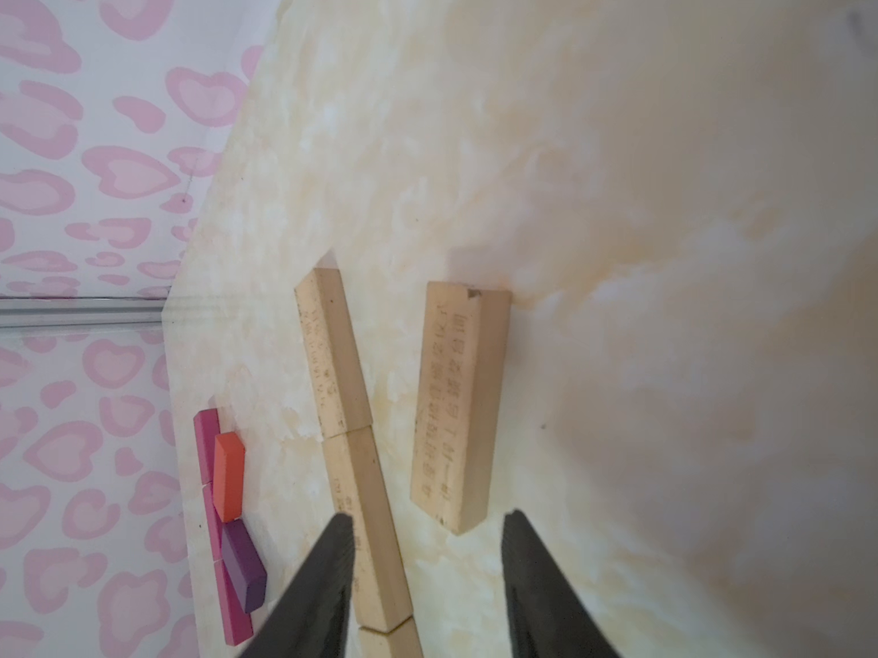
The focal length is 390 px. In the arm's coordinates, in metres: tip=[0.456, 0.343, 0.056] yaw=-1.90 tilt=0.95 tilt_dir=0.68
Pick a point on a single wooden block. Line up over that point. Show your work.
Single wooden block: at (461, 405)
Going straight down, the gripper lands at: (522, 486)
Error right in the picture ≈ -0.012 m
Error up in the picture ≈ 0.023 m
Picture right, in the arm's axes = (cos(yaw), sin(yaw)) = (cos(-1.90), sin(-1.90)) = (-0.323, -0.946)
Picture up, in the arm's axes = (-sin(yaw), cos(yaw)) = (0.946, -0.323)
Move = error right × picture right + error up × picture up = -0.012 × (-0.323, -0.946) + 0.023 × (0.946, -0.323) = (0.026, 0.004) m
Target = tip + move = (0.456, 0.343) + (0.026, 0.004) = (0.482, 0.347) m
Length of the move = √(0.026² + 0.004²) = 0.026 m
Lined up to begin with (within 0.02 m)? 0.026 ≥ 0.02, so no
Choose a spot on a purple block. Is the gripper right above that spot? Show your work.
Purple block: at (243, 571)
Going straight down, the gripper lands at: (522, 486)
Error right in the picture ≈ -0.228 m
Error up in the picture ≈ -0.131 m
Picture right, in the arm's axes = (cos(yaw), sin(yaw)) = (cos(-1.90), sin(-1.90)) = (-0.323, -0.946)
Picture up, in the arm's axes = (-sin(yaw), cos(yaw)) = (0.946, -0.323)
Move = error right × picture right + error up × picture up = -0.228 × (-0.323, -0.946) + (-0.131) × (0.946, -0.323) = (-0.050, 0.258) m
Target = tip + move = (0.456, 0.343) + (-0.050, 0.258) = (0.406, 0.601) m
Length of the move = √((-0.050)² + 0.258²) = 0.263 m
Lined up (within 0.02 m)? 0.263 ≥ 0.02, so no
